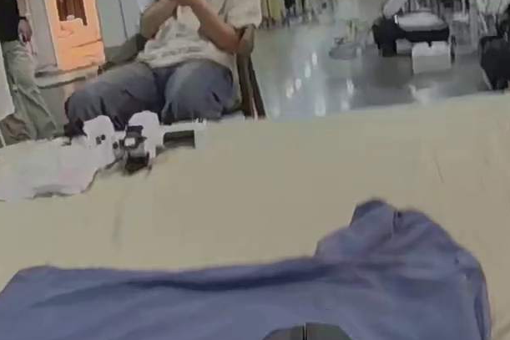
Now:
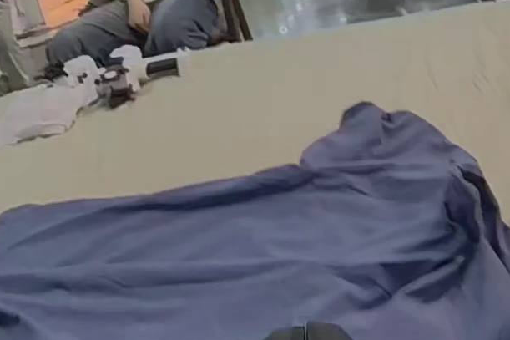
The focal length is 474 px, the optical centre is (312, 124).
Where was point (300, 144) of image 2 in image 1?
[315, 236]
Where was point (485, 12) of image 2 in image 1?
[493, 106]
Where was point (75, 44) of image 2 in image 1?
[95, 103]
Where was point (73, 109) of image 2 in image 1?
[90, 171]
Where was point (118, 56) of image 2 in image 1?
[137, 123]
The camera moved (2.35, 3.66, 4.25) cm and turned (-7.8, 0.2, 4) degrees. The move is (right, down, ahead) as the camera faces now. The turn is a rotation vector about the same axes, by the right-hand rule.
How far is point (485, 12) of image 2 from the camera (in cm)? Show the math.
Match in image 1: (493, 106)
Lens distortion: too large to triangulate
Estimated depth ≈ 103.5 cm
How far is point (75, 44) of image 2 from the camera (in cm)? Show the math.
Match in image 1: (95, 103)
Lens distortion: too large to triangulate
Estimated depth ≈ 136.1 cm
